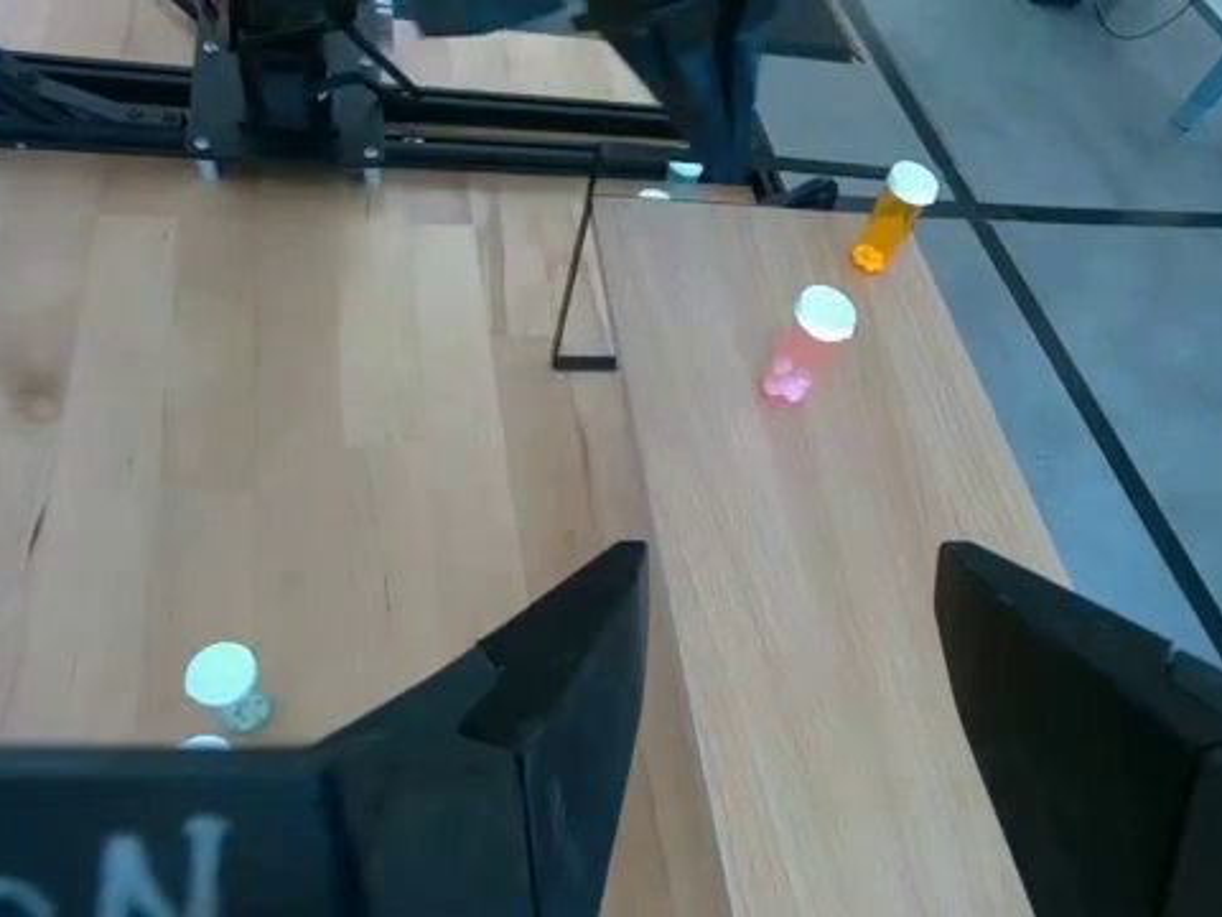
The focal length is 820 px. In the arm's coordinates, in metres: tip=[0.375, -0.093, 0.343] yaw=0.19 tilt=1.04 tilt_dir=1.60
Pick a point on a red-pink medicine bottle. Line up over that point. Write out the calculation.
Red-pink medicine bottle: at (826, 314)
Spot straight below the gripper: below the image
Error right in the image ≈ 0.078 m
Error up in the image ≈ 0.216 m
Image right, in the arm's axes = (cos(yaw), sin(yaw)) = (cos(0.19), sin(0.19)) = (0.982, 0.189)
Image up, in the arm's axes = (-sin(yaw), cos(yaw)) = (-0.189, 0.982)
Move = error right · image right + error up · image up = 0.078 · (0.982, 0.189) + 0.216 · (-0.189, 0.982) = (0.036, 0.227) m
Target = tip + move = (0.375, -0.093) + (0.036, 0.227) = (0.411, 0.134) m
Length of the move = √(0.036² + 0.227²) = 0.230 m
Lined up already (within 0.02 m)? 0.230 ≥ 0.02, so no
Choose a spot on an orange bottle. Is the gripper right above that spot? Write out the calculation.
Orange bottle: at (910, 182)
Spot straight below the gripper: below the image
Error right in the image ≈ 0.134 m
Error up in the image ≈ 0.329 m
Image right, in the arm's axes = (cos(yaw), sin(yaw)) = (cos(0.19), sin(0.19)) = (0.982, 0.189)
Image up, in the arm's axes = (-sin(yaw), cos(yaw)) = (-0.189, 0.982)
Move = error right · image right + error up · image up = 0.134 · (0.982, 0.189) + 0.329 · (-0.189, 0.982) = (0.069, 0.348) m
Target = tip + move = (0.375, -0.093) + (0.069, 0.348) = (0.444, 0.255) m
Length of the move = √(0.069² + 0.348²) = 0.355 m
Lined up (within 0.02 m)? 0.355 ≥ 0.02, so no
